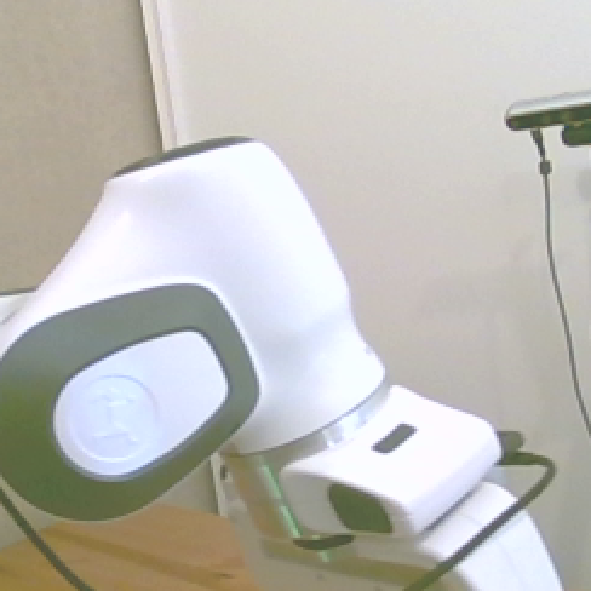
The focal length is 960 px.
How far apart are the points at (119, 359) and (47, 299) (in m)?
0.042
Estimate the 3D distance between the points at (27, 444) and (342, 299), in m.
0.148
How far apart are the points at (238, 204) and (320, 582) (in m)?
0.204
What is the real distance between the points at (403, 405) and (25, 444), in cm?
16.8
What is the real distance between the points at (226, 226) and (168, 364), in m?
0.063
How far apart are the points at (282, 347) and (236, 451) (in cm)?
5.8
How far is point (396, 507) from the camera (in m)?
0.378
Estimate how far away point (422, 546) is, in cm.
38.8
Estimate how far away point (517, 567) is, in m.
0.390
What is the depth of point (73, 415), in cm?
35.8
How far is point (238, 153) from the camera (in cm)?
39.3
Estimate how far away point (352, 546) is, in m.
0.451
